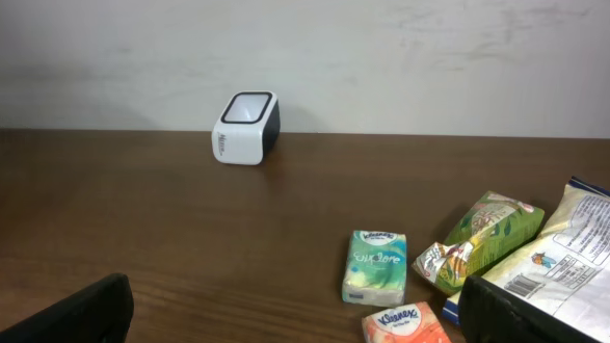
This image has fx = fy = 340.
closest to cam between the scanner seen at x=245, y=128 and the green snack bag seen at x=480, y=240?

green snack bag

Which one is less deep in the scene, the orange Kleenex pack seen at x=412, y=334 or the pale wall seen at x=381, y=45?

orange Kleenex pack

Camera-to-green tissue pack seen at x=374, y=267 range (mm)? Digits only.

300

